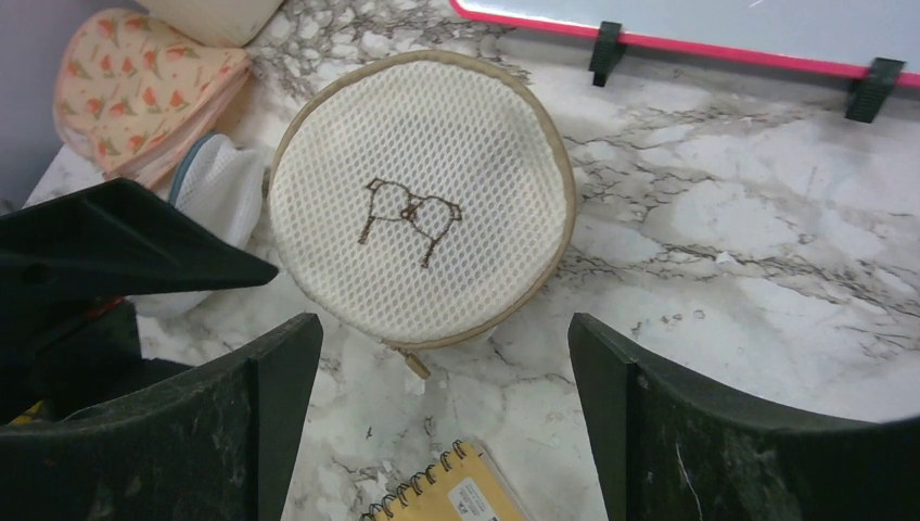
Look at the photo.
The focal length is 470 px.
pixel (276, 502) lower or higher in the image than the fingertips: Lower
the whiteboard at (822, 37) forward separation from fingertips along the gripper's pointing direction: 17.2 centimetres
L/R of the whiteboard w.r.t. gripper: Right
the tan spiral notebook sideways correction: 0.6 centimetres right
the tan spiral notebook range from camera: 28.6 centimetres
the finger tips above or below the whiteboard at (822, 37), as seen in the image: Below
